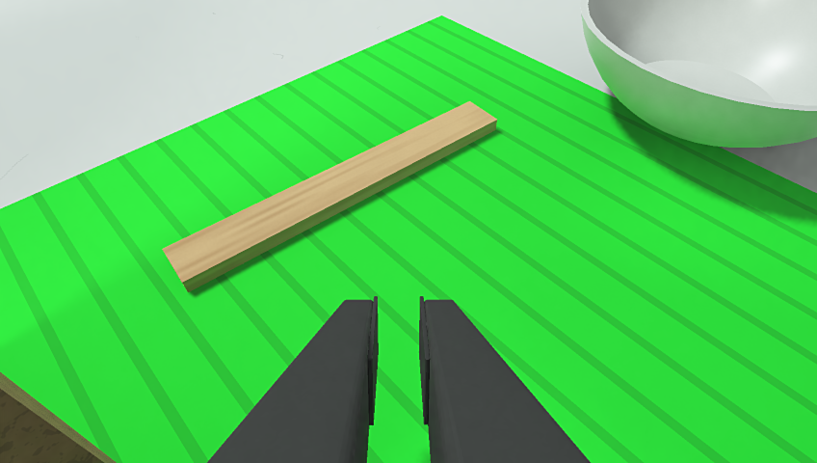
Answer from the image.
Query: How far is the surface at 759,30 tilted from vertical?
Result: Approximately 36°
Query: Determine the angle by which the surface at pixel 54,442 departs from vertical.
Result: Approximately 0°
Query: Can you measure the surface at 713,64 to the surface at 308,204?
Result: Approximately 200 mm
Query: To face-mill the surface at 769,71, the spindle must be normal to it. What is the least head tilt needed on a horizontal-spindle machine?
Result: Approximately 51°
